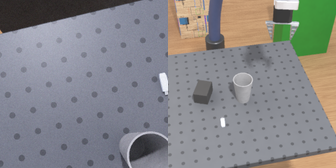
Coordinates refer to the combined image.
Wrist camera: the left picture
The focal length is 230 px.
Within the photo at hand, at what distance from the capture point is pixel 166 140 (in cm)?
34.7

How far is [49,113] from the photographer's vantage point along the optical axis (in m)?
0.444

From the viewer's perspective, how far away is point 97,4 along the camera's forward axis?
98.5 centimetres

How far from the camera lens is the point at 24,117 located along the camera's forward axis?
439mm

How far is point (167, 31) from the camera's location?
481 millimetres

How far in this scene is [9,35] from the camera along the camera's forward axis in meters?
0.459

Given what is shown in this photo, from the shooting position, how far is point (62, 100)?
1.471 feet
